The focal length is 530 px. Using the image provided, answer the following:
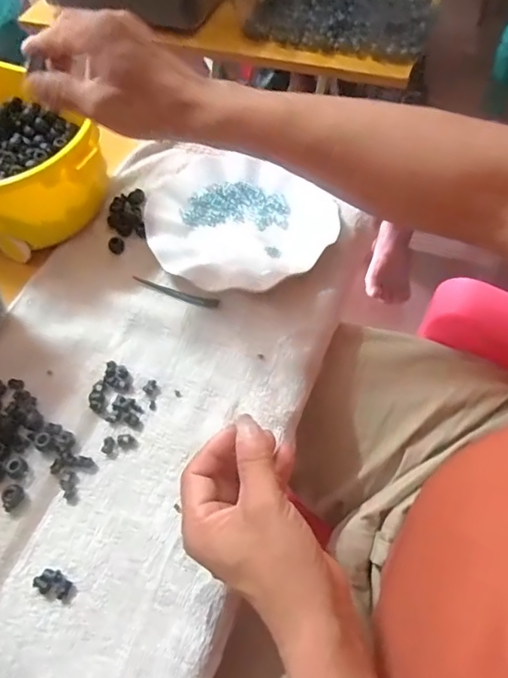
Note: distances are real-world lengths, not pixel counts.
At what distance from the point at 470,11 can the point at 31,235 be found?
1.538 meters

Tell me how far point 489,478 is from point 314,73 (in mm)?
606

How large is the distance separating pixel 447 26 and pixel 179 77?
1.516 metres

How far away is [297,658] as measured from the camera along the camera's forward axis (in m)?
0.280

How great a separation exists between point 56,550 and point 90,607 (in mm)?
48

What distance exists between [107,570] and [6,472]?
11.3cm

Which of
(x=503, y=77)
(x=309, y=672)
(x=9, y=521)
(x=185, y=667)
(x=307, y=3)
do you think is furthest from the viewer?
(x=503, y=77)

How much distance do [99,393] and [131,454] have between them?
0.061 m

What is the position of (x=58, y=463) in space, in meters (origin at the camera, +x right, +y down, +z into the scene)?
(-0.154, 0.097, 0.414)

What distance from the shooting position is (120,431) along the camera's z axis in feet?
1.394

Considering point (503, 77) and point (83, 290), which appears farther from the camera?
point (503, 77)

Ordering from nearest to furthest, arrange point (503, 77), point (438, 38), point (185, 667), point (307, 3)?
point (185, 667) < point (307, 3) < point (503, 77) < point (438, 38)

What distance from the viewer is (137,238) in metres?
0.537

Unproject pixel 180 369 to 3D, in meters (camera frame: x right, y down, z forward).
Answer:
(-0.064, 0.026, 0.455)

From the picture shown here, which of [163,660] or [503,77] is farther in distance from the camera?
[503,77]

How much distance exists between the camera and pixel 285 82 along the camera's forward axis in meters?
0.737

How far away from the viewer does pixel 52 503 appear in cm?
39.9

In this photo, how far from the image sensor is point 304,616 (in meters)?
0.282

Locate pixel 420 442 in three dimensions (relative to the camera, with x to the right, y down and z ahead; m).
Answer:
(0.145, 0.090, 0.462)

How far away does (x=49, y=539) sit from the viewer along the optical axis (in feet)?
1.262

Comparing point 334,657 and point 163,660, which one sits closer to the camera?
point 334,657

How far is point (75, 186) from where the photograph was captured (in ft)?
1.593

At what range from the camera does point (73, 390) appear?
1.473 ft
